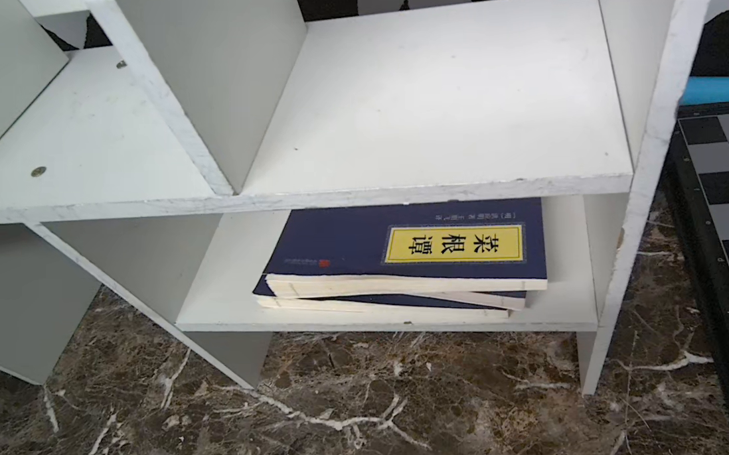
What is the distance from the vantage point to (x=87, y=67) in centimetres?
36.1

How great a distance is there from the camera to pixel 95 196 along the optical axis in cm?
26.8

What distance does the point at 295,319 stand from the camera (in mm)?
337

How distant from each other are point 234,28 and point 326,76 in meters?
0.056

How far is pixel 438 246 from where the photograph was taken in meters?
0.296

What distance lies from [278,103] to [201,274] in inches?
6.92

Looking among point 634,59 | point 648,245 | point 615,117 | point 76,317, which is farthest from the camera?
point 76,317

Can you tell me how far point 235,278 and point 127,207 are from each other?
0.419 ft

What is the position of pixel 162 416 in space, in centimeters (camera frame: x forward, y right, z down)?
(46.7, -18.6, 17.2)

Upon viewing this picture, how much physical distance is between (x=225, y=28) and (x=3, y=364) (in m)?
0.450

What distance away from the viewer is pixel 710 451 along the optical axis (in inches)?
11.34

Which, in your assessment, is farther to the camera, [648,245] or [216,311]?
[648,245]

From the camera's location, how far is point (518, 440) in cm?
34.2

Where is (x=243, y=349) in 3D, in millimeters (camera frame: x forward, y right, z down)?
(441, -107, 108)

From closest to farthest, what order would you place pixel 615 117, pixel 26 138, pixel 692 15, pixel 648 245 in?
pixel 692 15, pixel 615 117, pixel 26 138, pixel 648 245

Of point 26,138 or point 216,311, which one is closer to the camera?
point 26,138

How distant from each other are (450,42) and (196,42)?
13.4 cm

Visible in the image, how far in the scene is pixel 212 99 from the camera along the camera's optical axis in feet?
0.727

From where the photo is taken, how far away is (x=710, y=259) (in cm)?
33.8

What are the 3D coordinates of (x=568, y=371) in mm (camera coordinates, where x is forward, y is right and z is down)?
(361, 181, 119)

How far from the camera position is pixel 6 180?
11.85 inches

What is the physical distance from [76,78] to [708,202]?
1.696 feet

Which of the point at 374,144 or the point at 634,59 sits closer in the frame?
the point at 634,59
